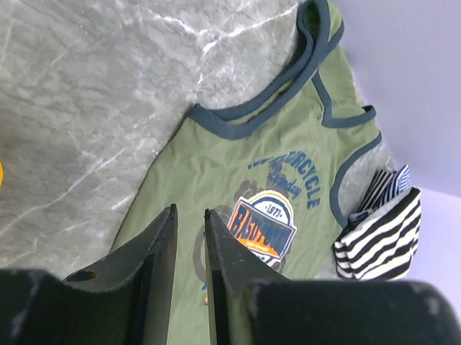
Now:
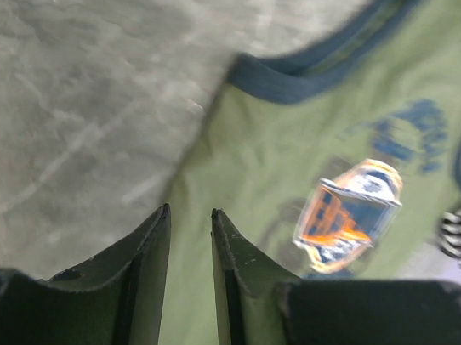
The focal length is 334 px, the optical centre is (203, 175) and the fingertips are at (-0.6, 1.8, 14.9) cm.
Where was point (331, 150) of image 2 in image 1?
[245, 176]
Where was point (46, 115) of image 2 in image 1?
[77, 153]
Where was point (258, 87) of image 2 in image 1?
[205, 121]
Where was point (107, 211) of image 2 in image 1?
[102, 215]
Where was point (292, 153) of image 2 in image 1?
[221, 174]
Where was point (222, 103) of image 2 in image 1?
[182, 125]
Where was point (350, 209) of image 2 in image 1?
[260, 224]
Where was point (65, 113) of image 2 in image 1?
[87, 152]
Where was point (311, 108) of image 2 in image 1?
[234, 143]
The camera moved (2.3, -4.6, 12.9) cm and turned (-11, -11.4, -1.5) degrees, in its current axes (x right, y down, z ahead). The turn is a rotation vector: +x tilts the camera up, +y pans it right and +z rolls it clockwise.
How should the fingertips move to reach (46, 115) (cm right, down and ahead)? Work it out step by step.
In image 1: (77, 153)
Lens distortion: small
With the camera's turn undone = (77, 153) rotated by (11, 11.4, 1.5) degrees = (147, 87)
Parallax in x = 147 - 46 = 101 px
Pixels from centre = 147 - 203 = -56 px
Depth = (focal length × move right - pixels from centre × move ahead) / parallax = (334 × 2.3 - (-56) × 12.9) / 101 = (768.2 - (-722.4)) / 101 = 1490.6 / 101 = 14.8 cm
Right of the camera = (x - centre x) × depth / focal length = (46 - 203) × 14.8 / 334 = -7.0 cm
Down from the camera = (y - centre y) × depth / focal length = (115 - 175) × 14.8 / 334 = -2.7 cm
From the fingertips = (right, down, depth) - fingertips = (-7.0, -2.7, 14.8) - (-0.6, 1.8, 14.9) = (-6.4, -4.5, -0.1) cm
Between the fingers? no
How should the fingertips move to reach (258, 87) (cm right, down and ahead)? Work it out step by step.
In image 1: (205, 121)
Lens distortion: too large to triangulate
Depth by eye ≈ 20.3 cm
Right of the camera = (x - centre x) × depth / focal length = (258 - 203) × 20.3 / 334 = 3.3 cm
Down from the camera = (y - centre y) × depth / focal length = (87 - 175) × 20.3 / 334 = -5.3 cm
From the fingertips = (right, down, depth) - fingertips = (3.3, -5.3, 20.3) - (-0.6, 1.8, 14.9) = (3.9, -7.1, 5.4) cm
Between the fingers? no
